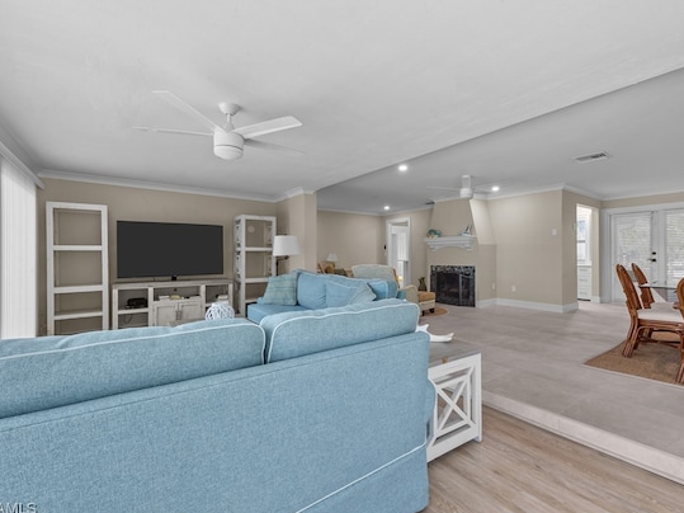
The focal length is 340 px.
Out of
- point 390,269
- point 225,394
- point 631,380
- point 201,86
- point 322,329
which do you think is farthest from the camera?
point 390,269

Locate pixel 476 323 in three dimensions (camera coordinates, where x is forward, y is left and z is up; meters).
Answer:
(5.30, -2.12, -1.05)

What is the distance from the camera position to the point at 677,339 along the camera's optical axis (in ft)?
12.8

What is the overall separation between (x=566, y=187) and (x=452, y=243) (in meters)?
2.31

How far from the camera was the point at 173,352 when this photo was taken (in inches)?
40.6

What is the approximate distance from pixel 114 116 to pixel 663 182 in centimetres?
783

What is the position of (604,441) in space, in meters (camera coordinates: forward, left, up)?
(1.96, -1.55, -1.08)

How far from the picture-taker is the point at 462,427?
2080 millimetres

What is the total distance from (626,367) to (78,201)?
6.85 m

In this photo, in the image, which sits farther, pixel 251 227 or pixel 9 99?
pixel 251 227

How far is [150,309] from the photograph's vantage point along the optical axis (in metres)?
5.02

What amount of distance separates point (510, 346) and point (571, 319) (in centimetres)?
236

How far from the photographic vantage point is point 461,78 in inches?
85.7

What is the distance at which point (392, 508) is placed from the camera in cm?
144

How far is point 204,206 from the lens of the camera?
5.98 metres

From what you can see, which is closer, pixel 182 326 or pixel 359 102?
pixel 182 326

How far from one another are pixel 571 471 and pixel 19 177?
539 centimetres

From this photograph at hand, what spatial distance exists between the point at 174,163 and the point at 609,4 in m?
4.35

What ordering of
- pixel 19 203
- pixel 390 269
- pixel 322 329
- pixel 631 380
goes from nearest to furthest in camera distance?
pixel 322 329
pixel 631 380
pixel 19 203
pixel 390 269

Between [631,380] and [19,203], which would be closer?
[631,380]

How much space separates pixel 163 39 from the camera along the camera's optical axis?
1.85 metres

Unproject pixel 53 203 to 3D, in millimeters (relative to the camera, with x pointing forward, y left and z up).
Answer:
(4504, 3655, 672)

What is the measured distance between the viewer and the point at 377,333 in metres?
1.44
